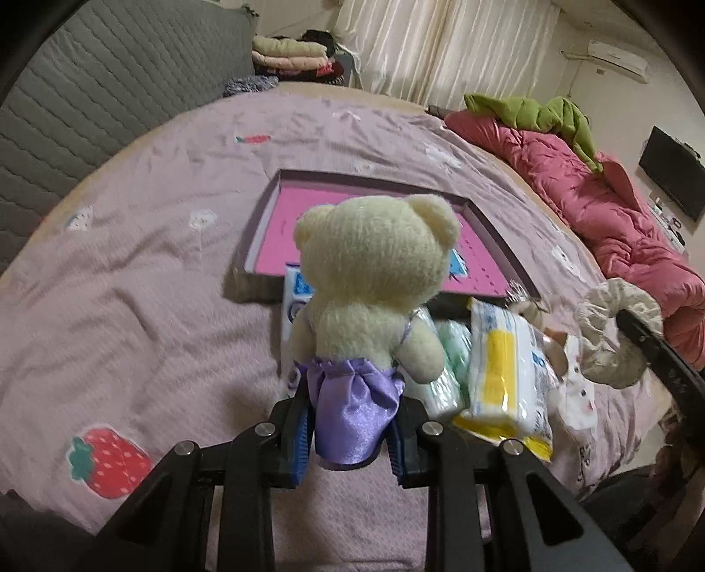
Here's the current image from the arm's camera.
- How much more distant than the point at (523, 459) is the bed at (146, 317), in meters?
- roughly 0.116 m
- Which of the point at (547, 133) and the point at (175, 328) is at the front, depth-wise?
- the point at (175, 328)
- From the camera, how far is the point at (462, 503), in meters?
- roughly 0.045 m
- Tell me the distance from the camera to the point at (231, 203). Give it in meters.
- roughly 0.296 m
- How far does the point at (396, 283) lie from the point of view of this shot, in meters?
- roughly 0.084 m
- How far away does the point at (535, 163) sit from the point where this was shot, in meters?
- roughly 0.691 m
